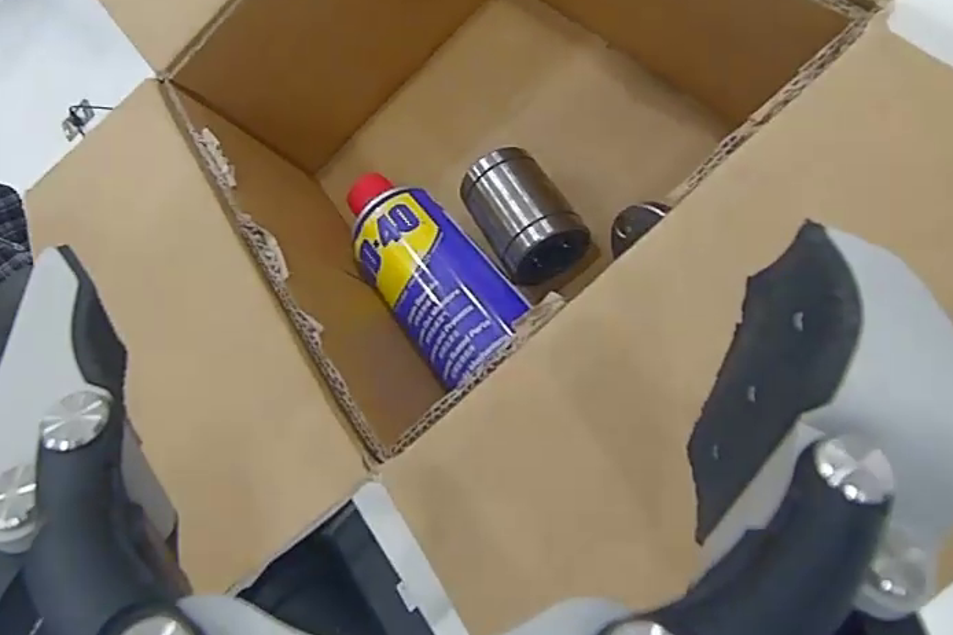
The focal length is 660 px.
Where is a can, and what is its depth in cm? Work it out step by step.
Pixel: (446, 296)
Edge pixels: (387, 305), (464, 235)
Apparent span = √((464 − 387)² + (305 − 235)²) = 104 px
Real span ≈ 6.0 cm
Depth = focal length × real span / apparent span = 660 × 6.0 / 104 = 38.1 cm
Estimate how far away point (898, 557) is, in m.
0.069
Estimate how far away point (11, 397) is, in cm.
8.7
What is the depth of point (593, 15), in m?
0.423
